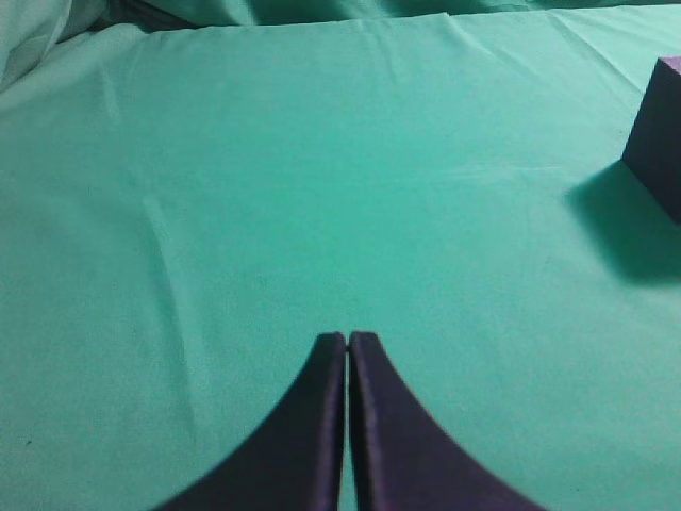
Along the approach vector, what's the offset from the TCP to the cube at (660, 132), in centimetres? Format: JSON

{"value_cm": 24.8}

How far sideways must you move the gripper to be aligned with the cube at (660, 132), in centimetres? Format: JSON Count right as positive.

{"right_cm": 20.6}

